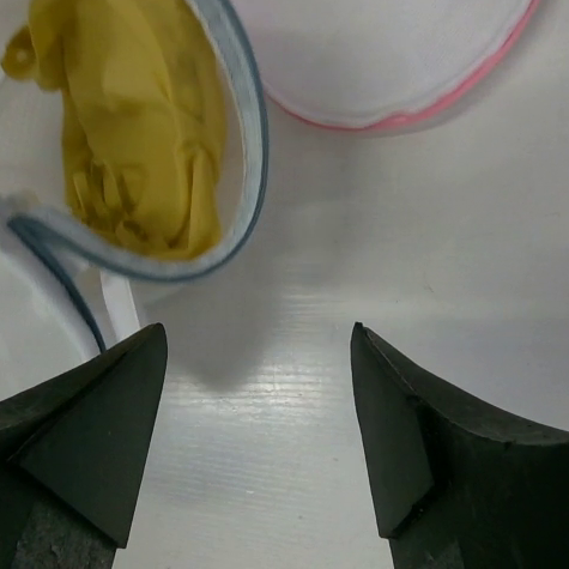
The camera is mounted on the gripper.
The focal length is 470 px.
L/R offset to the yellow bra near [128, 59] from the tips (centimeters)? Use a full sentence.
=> The off-center distance of the yellow bra near [128, 59] from the gripper centerline is 4.8 centimeters to the left.
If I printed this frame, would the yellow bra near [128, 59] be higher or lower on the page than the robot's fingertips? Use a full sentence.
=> The yellow bra near [128, 59] is higher in the frame.
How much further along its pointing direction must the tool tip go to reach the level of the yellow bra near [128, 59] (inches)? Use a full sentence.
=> The remaining forward travel before the fingers are even with the yellow bra near [128, 59] is 3.4 inches.
